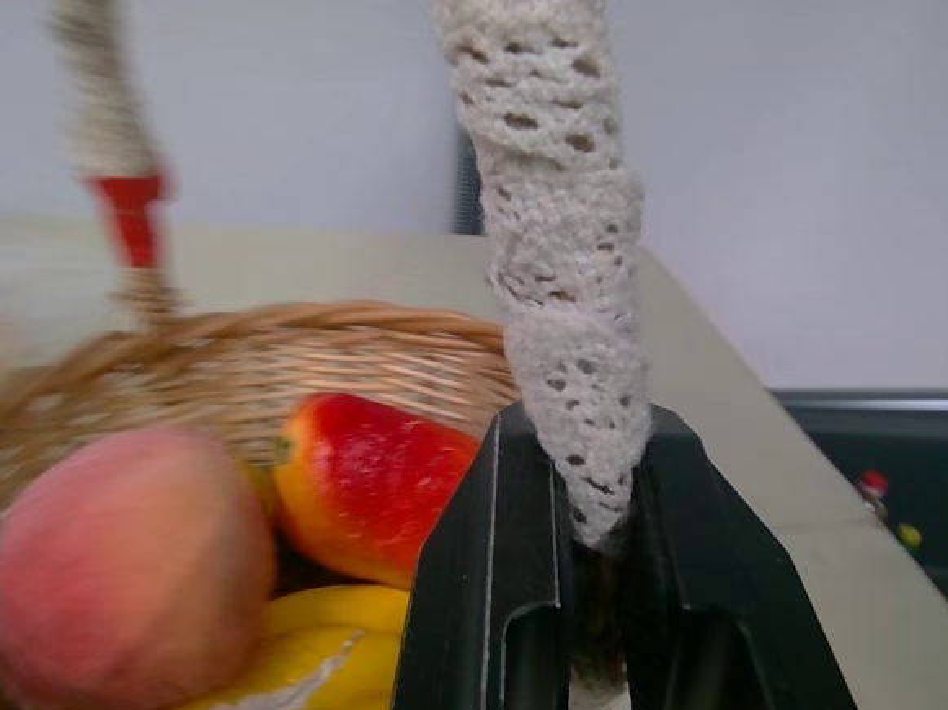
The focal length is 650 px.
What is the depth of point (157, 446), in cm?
16.6
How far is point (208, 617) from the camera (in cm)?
15.1
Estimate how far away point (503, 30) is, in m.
0.060
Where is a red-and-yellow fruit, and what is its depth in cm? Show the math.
Pixel: (367, 482)
Endpoints: (337, 570), (391, 409)
Size in the image = √((391 - 337)² + (570 - 409)²) = 170 px
Real size ≈ 5.2 cm
Distance = focal length × real size / size in the image = 650 × 5.2 / 170 = 19.9 cm
